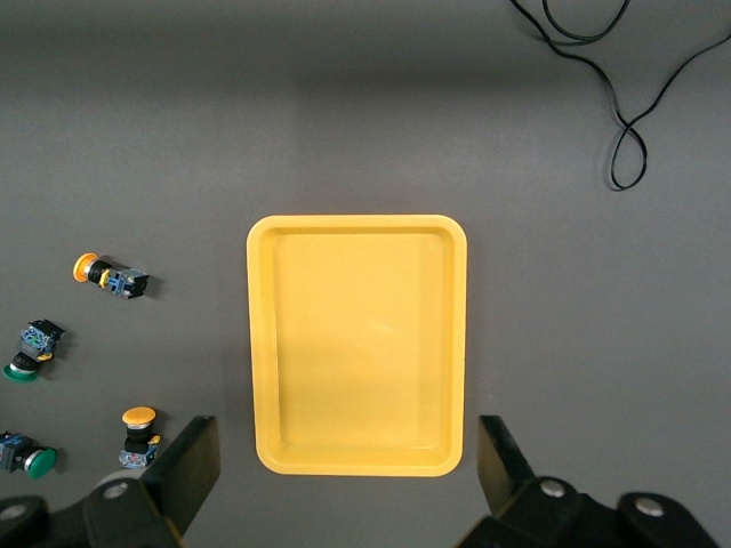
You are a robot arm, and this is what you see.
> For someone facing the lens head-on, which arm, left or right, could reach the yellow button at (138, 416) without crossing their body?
Right.
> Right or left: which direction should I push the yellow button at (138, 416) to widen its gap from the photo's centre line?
Left.
